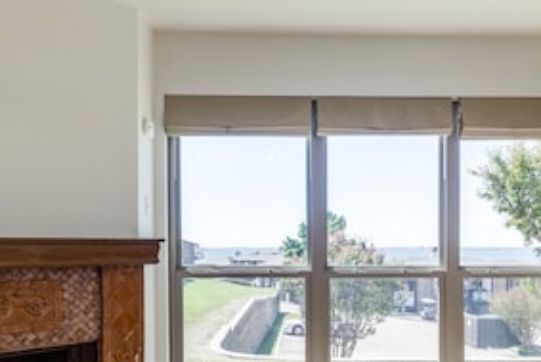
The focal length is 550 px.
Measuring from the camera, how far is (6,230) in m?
2.69

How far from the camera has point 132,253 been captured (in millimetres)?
2869

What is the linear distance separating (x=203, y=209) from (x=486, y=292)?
74.9 inches

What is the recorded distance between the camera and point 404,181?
11.6ft

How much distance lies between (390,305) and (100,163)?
195 centimetres

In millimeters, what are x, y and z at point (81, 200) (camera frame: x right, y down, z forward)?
(-974, 115, 2923)

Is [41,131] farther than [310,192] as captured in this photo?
No

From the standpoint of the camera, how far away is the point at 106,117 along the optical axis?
305 cm

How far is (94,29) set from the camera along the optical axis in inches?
121

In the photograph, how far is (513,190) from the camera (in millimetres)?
3485

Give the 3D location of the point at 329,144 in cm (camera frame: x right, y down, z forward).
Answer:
(39, -22, 355)

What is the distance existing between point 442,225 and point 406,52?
111 centimetres

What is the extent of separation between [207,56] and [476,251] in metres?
2.10

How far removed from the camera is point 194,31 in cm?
352

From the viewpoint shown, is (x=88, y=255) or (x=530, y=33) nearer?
(x=88, y=255)

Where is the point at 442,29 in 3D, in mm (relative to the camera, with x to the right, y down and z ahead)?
(1049, -893, 3395)

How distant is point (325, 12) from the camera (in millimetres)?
3181

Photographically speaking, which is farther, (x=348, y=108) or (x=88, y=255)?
(x=348, y=108)

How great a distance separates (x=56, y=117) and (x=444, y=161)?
7.51 feet

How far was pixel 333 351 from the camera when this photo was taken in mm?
3432

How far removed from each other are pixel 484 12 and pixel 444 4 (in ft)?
0.89
